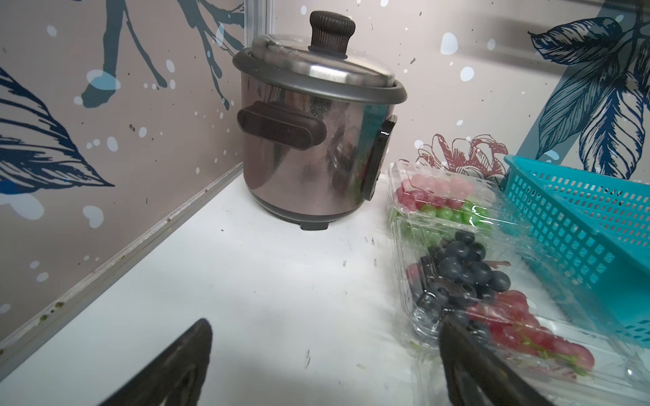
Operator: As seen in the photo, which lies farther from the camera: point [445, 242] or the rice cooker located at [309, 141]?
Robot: Point [445, 242]
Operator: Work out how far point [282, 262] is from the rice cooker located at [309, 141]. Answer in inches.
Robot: Approximately 5.2 in
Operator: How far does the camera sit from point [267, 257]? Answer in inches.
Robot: Approximately 10.3 in
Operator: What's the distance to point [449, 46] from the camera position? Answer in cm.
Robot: Approximately 40.9 cm
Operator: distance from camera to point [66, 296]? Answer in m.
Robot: Approximately 0.236 m
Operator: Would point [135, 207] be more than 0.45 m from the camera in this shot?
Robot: No
